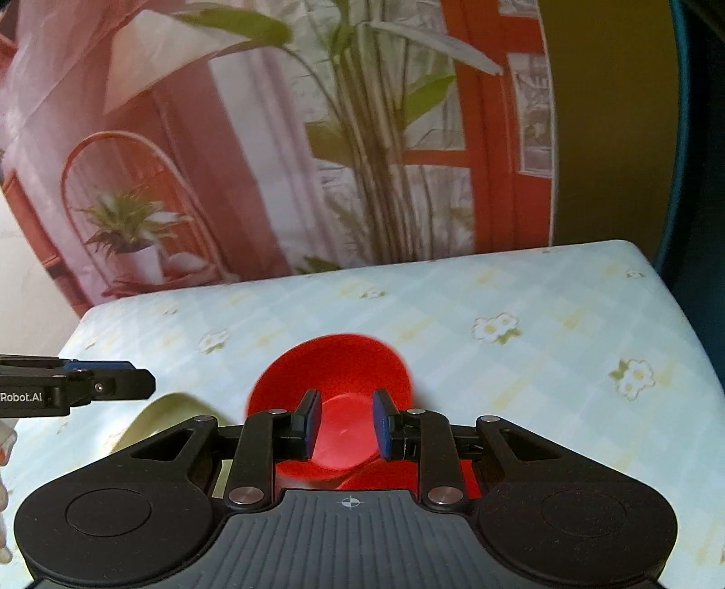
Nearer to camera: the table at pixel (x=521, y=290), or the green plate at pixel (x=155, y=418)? Pretty sure it's the green plate.
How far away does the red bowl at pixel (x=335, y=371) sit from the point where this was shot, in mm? Approximately 266 mm.
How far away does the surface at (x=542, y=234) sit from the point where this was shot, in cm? Maybe 38 cm.
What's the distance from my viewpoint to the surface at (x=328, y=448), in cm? Roughly 24 cm.
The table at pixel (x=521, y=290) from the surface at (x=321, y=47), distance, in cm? About 34 cm, straight-line.
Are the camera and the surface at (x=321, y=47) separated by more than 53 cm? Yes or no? No.
